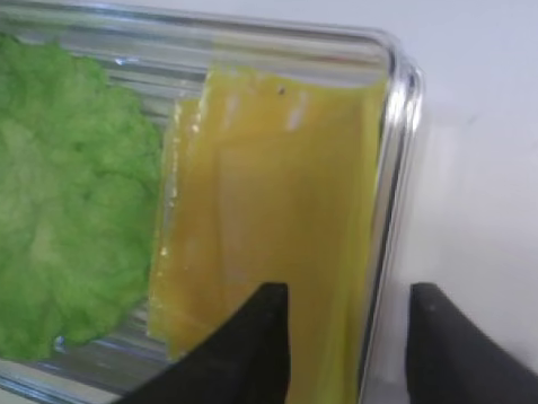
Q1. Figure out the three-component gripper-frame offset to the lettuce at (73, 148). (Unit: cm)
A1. left by 10.0 cm / up by 1.4 cm / forward by 9.5 cm

